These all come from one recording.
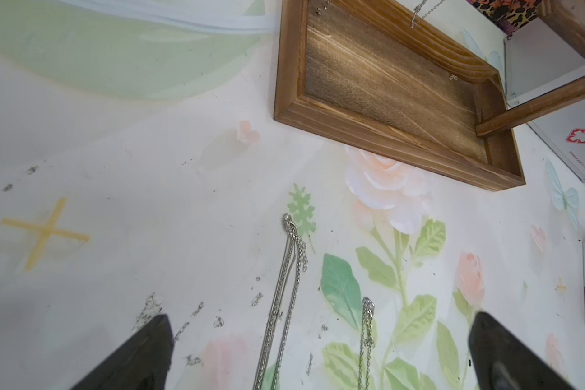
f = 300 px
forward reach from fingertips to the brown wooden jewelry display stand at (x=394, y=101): 24.9 centimetres
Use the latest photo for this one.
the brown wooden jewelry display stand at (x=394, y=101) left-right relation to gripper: right
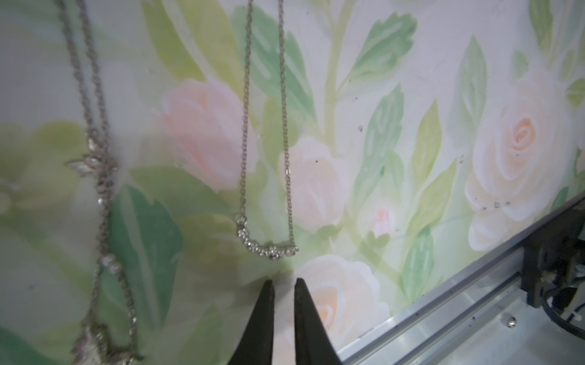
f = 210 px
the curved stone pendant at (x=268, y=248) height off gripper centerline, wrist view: 1.8 centimetres up
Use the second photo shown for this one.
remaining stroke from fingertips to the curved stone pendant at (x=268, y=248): 0.8 centimetres
